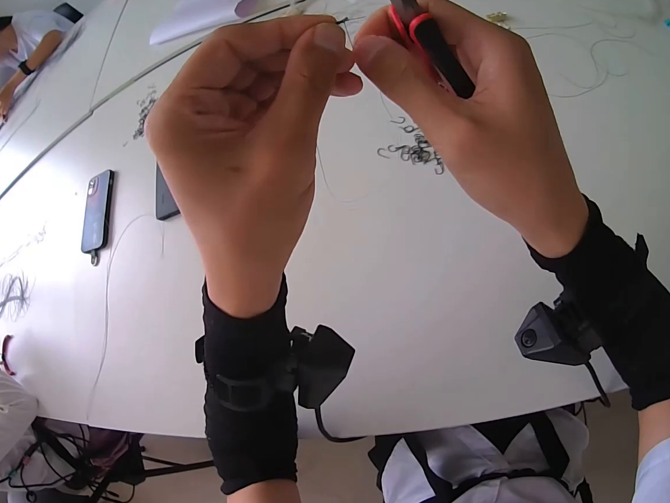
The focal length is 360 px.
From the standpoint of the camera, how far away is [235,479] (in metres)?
0.256

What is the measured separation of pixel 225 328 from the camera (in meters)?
0.189

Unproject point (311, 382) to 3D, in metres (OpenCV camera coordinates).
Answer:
(-0.016, 0.089, 0.231)

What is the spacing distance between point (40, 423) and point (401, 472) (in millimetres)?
855

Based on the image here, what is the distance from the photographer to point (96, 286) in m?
0.463

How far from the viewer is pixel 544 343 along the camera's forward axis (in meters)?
0.182

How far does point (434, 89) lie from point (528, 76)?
44 mm

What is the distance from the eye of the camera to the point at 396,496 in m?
0.434

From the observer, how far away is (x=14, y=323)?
0.558 metres

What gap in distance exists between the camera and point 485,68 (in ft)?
0.412

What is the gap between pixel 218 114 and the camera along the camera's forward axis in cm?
13.1

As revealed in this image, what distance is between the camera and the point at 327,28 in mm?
125

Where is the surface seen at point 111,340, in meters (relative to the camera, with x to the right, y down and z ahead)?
(-0.329, 0.121, 0.437)

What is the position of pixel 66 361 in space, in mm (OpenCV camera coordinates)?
(-468, 173, 466)
